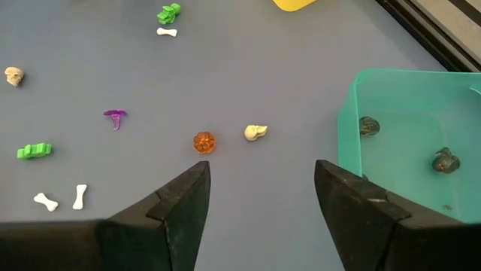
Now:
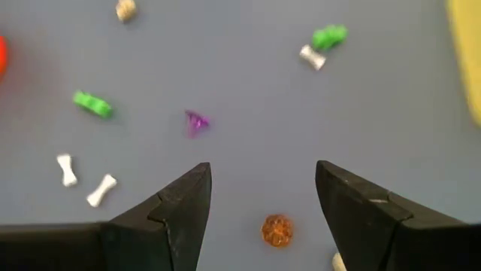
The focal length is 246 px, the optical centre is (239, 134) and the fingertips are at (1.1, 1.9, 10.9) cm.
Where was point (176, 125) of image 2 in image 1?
[103, 127]
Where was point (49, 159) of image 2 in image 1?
[28, 204]
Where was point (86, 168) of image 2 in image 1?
[60, 192]
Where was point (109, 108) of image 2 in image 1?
[49, 145]
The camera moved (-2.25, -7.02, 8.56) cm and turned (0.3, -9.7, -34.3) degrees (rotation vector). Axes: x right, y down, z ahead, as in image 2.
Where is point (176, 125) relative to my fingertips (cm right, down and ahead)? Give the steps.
Same point in image 1: (103, 127)
Lens distortion: small
Corrected for the turn = (103, 127) rotated by (-0.3, 9.7, 34.3) degrees = (176, 70)
Shift in y = 70 - 125 = -55 px
Pixels from centre = 70 - 134 = -64 px
Depth = (focal length * move down - pixels from centre * move ahead) / shift = (246 * (-7.02) - (-64) * 8.56) / (-55) = (-1726.92 - (-547.84)) / (-55) = -1179.08 / (-55) = 21.4 cm
Right of the camera = (x - centre x) * depth / focal length = (176 - 239) * 21.4 / 246 = -5.5 cm
Down from the camera = (y - centre y) * depth / focal length = (125 - 134) * 21.4 / 246 = -0.8 cm
Offset = (right, down, depth) - fingertips = (-5.5, -0.8, 21.4) - (1.1, 1.9, 10.9) = (-6.6, -2.7, 10.5) cm
Between the fingers? no
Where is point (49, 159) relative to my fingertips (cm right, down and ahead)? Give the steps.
Same point in image 1: (28, 204)
Lens distortion: small
Corrected for the turn = (28, 204) rotated by (-0.3, 9.7, 34.3) degrees = (87, 93)
Shift in y = 93 - 159 = -66 px
Pixels from centre = 93 - 134 = -41 px
Depth = (focal length * move down - pixels from centre * move ahead) / shift = (246 * (-7.02) - (-41) * 8.56) / (-66) = (-1726.92 - (-350.96)) / (-66) = -1375.96 / (-66) = 20.8 cm
Right of the camera ≈ -16.2 cm
Down from the camera ≈ 2.2 cm
Offset = (right, down, depth) - fingertips = (-16.2, 2.2, 20.8) - (1.1, 1.9, 10.9) = (-17.3, 0.3, 9.9) cm
Between the fingers? no
